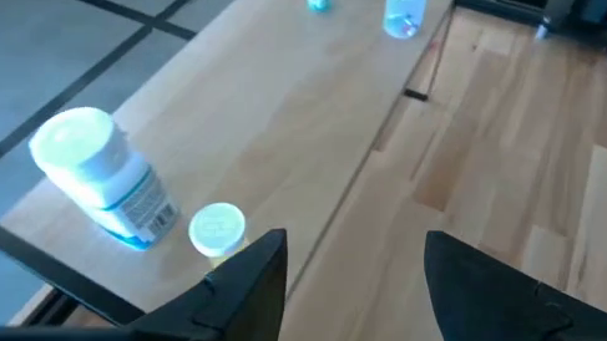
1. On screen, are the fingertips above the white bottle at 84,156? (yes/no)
No.
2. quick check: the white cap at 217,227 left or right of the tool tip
Left.
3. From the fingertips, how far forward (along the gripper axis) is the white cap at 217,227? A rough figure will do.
Approximately 7 centimeters.
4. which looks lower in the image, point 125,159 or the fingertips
The fingertips.
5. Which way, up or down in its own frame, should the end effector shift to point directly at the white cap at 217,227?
Down.
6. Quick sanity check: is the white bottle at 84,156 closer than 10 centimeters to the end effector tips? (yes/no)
No.
